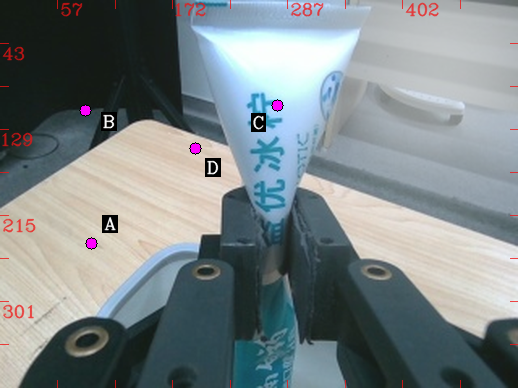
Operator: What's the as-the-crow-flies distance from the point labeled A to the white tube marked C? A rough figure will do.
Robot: about 313 millimetres
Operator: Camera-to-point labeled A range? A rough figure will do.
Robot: about 334 millimetres
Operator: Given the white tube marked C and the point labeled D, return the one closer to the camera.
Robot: the white tube marked C
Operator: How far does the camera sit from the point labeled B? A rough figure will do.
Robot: about 1736 millimetres
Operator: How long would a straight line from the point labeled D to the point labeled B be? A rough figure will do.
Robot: about 1548 millimetres
